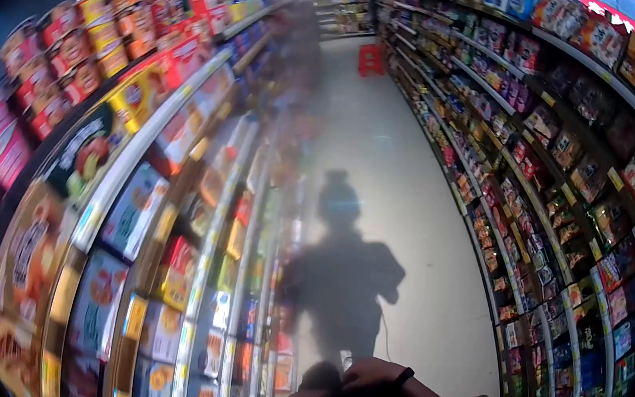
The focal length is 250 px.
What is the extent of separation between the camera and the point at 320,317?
154.9 centimetres

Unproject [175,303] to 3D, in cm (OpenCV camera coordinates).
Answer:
(-34.9, 26.6, 49.6)

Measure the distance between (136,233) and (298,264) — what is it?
3.824ft

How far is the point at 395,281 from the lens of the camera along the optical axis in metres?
2.137

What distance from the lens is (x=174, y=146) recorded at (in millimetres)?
563

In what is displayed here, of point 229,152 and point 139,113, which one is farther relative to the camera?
point 229,152

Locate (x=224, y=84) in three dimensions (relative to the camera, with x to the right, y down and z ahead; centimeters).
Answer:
(-35.3, -42.5, 80.9)

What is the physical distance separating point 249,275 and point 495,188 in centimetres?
147.5

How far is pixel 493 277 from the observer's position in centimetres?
123.2

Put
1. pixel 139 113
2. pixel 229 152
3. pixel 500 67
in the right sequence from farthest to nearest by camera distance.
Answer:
pixel 500 67 > pixel 229 152 > pixel 139 113

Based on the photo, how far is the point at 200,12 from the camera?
65.9 cm

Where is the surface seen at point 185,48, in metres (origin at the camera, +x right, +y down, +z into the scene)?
(-0.390, -0.432, 0.541)

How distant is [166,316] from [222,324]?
0.931ft

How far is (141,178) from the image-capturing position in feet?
1.505

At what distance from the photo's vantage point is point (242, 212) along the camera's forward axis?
976mm

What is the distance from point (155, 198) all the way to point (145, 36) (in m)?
0.598

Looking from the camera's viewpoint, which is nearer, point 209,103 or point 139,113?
point 139,113

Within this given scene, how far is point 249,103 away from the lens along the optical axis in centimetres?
104.4

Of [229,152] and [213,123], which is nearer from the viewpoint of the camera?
[213,123]

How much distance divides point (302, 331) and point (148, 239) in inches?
48.12

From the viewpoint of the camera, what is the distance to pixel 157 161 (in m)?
0.510

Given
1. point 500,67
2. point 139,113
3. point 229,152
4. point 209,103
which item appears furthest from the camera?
point 500,67

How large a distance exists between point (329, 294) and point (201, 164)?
4.344ft
